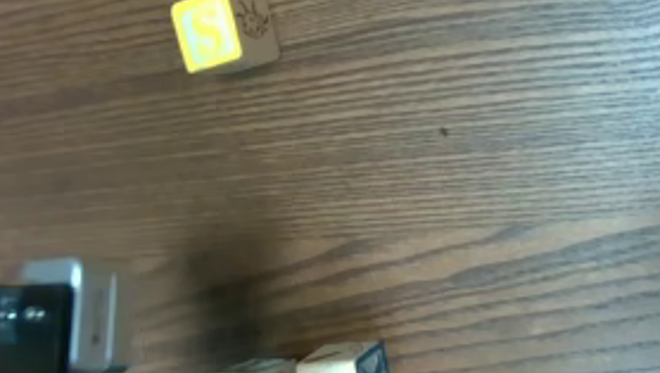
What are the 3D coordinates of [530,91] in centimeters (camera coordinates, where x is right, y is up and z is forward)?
(8.1, 3.8, 30.6)

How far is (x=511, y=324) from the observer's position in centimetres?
32.2

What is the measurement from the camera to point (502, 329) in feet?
1.062

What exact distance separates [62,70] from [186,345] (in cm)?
15.5

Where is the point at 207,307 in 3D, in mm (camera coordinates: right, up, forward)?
(-60, -62, 400)

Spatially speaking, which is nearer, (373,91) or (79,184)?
(373,91)

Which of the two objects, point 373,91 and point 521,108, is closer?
point 521,108

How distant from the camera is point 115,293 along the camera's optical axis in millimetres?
293

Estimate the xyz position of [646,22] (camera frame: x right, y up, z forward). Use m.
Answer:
(0.119, 0.062, 0.281)

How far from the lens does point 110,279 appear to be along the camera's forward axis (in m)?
0.292

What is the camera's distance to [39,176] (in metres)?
0.443

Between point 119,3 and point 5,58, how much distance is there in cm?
8.3

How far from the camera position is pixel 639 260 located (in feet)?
0.958

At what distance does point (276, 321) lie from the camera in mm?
381

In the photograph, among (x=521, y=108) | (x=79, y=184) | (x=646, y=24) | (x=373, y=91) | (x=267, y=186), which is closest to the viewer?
(x=646, y=24)

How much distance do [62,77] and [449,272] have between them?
0.751ft

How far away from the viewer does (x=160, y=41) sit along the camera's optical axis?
392 millimetres

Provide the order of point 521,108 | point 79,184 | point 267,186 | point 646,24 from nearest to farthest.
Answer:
point 646,24 → point 521,108 → point 267,186 → point 79,184

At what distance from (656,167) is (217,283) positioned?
0.219 m

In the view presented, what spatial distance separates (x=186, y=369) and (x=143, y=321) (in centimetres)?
3.5

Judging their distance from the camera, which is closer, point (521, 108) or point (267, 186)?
point (521, 108)

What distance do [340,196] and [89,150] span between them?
0.147 metres

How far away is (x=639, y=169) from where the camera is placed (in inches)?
11.35
